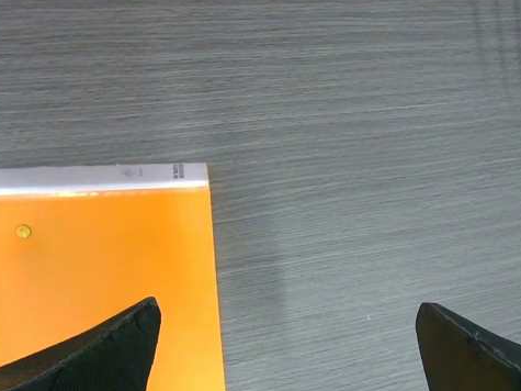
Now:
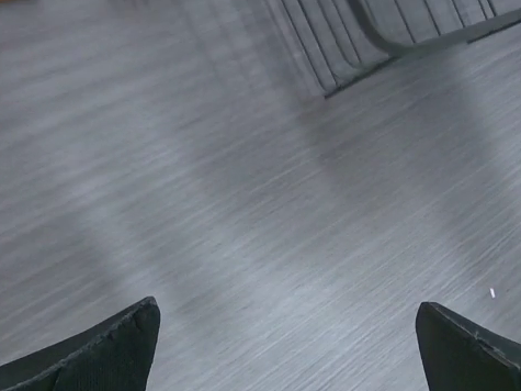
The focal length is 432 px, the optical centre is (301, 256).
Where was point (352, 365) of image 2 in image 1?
hidden
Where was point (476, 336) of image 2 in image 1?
on the gripper
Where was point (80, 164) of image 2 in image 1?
[359, 90]
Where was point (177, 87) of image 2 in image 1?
[448, 58]
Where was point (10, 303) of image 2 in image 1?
[274, 174]
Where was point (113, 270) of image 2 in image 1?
[352, 181]
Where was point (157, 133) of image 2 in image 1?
[421, 88]
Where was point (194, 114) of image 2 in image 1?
[454, 84]
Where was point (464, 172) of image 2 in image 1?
out of view
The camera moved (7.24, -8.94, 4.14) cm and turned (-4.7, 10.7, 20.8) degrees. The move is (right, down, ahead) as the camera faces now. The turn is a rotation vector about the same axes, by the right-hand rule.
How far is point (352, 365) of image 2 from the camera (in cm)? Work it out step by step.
Same point in image 1: hidden, so can't triangulate
Depth ≈ 33.7 cm
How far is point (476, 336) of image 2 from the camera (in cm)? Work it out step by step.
Same point in image 1: it moves with the camera, so can't triangulate
Depth ≈ 10.9 cm
